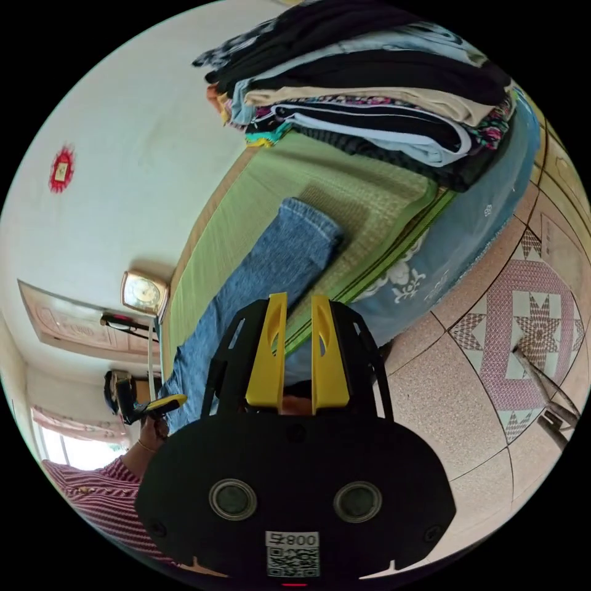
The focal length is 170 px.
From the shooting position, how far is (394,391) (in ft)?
2.566

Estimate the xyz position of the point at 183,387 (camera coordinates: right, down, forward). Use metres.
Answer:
(-0.549, 0.398, 0.664)

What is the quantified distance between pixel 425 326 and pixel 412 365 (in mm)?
209

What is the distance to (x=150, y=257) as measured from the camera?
105.6cm

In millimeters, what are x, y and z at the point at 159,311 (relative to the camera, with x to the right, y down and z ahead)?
(-1313, 70, 1328)

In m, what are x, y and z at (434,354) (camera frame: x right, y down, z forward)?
(0.674, 0.251, 0.689)

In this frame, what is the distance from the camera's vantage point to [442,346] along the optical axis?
0.668m

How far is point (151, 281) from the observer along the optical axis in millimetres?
1140

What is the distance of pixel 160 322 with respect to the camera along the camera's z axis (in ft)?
4.377

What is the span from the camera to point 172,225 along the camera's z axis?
3.323 ft

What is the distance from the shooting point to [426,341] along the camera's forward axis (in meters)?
0.724

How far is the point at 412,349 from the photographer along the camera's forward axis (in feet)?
2.516

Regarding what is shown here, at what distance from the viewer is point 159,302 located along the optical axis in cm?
130.5
